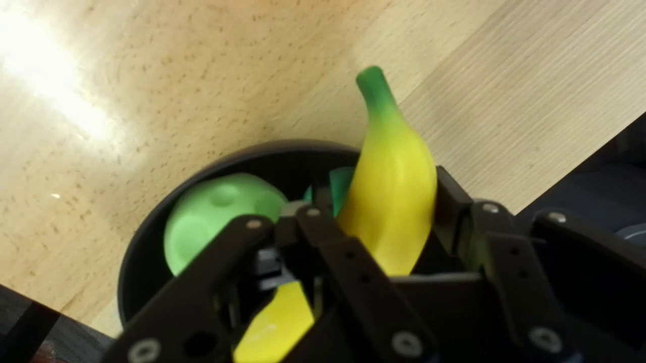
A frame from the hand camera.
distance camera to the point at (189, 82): 20.7 centimetres
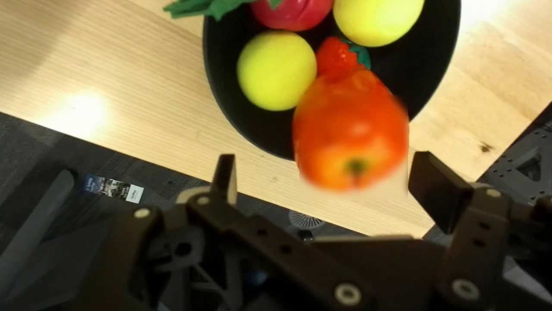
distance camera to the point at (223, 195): 11.6 centimetres
